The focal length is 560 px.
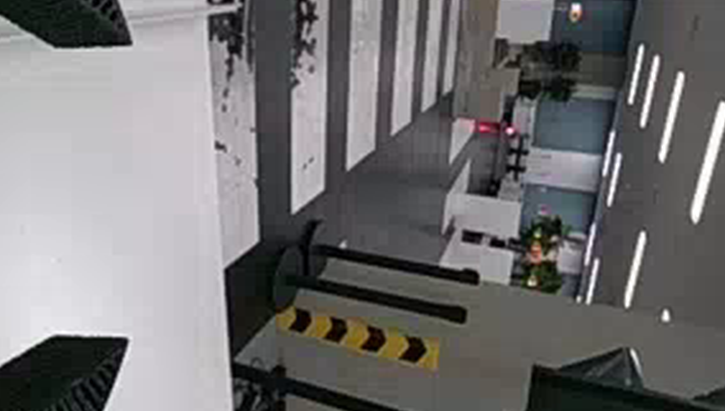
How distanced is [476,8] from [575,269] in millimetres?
9267

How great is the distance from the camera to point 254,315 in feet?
8.200

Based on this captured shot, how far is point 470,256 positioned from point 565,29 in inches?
332.67

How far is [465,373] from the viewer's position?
8.343ft

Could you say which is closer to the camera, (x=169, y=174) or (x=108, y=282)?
(x=108, y=282)

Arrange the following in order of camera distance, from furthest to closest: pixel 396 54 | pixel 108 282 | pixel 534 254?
1. pixel 534 254
2. pixel 396 54
3. pixel 108 282

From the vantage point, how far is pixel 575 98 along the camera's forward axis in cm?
1371.5

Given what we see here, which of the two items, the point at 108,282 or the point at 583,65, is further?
the point at 583,65

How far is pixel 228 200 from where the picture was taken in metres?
2.129

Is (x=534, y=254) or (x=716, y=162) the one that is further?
(x=534, y=254)

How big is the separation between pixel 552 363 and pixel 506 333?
0.883ft

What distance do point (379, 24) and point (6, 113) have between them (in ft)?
10.905

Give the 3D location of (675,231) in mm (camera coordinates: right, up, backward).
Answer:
(3663, -296, -6727)

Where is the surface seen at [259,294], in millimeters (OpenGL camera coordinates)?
(-476, -409, -2524)

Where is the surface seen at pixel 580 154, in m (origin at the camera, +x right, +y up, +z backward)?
(5.373, 1.274, -14.006)

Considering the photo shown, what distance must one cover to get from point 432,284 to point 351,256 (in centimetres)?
56.2

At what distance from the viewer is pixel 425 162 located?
18.213 feet

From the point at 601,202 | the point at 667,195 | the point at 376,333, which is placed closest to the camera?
the point at 376,333

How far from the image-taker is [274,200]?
2499 mm

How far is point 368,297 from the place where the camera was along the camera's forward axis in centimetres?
253.4

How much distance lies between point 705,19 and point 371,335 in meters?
6.665

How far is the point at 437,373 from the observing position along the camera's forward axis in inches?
101.83

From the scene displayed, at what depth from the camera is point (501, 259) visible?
24.078 ft
